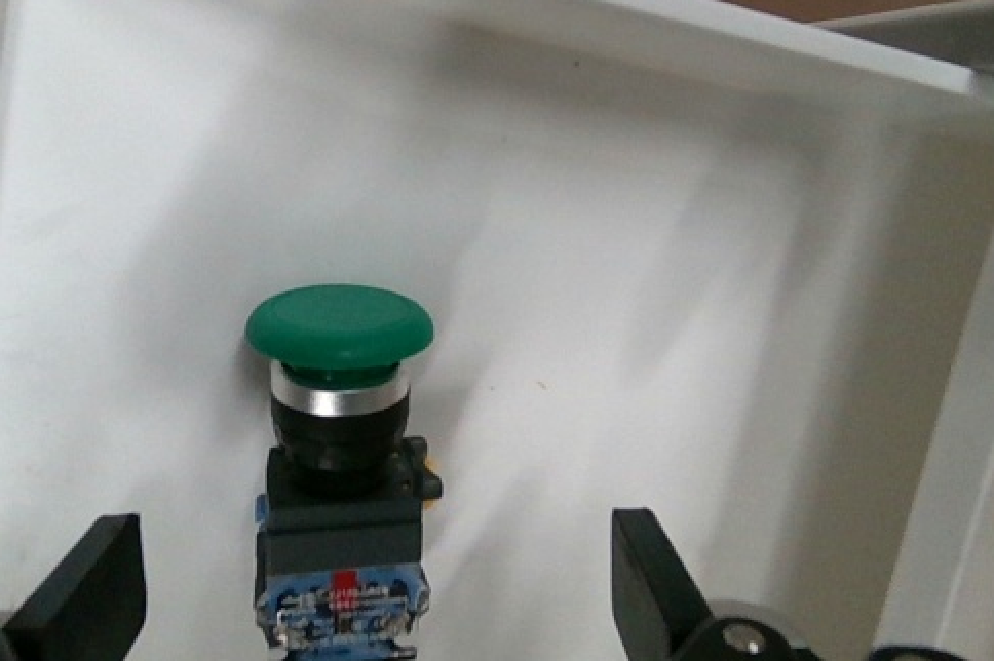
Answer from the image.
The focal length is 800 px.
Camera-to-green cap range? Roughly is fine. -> About 6 in.
